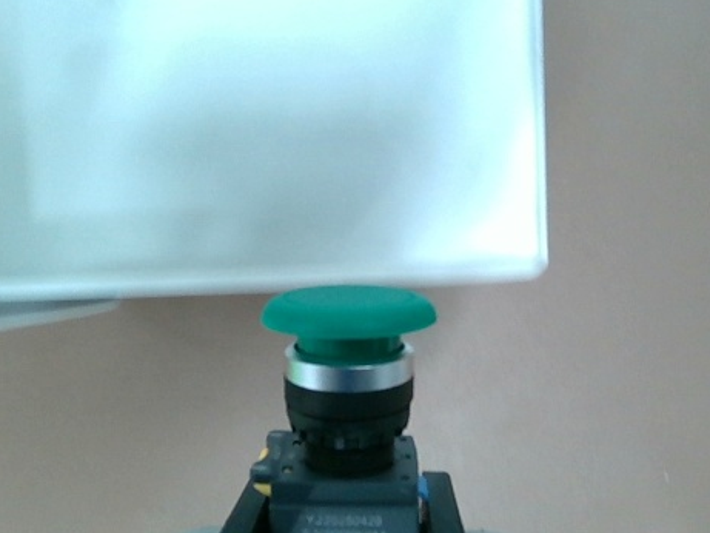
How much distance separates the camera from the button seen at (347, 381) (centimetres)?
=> 12.1
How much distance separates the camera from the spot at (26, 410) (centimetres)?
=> 36.0
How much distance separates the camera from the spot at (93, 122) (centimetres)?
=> 28.4
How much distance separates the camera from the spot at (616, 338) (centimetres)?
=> 33.3
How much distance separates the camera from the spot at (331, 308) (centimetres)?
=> 12.4
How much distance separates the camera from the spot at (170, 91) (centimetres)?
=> 28.2
